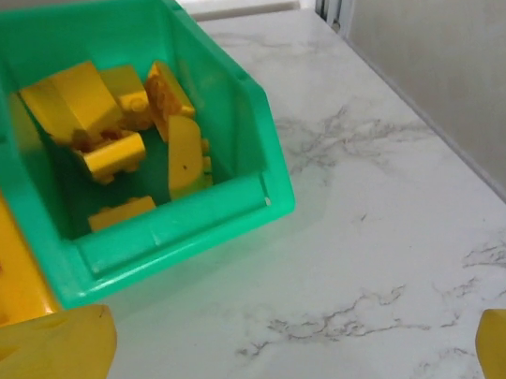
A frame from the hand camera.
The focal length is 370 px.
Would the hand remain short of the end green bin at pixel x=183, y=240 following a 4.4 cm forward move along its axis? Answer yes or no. yes
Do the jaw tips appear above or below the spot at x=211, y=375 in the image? above
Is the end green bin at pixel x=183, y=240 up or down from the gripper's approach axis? down
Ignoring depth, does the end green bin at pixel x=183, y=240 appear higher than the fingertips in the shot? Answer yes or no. yes
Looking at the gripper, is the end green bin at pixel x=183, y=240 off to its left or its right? left
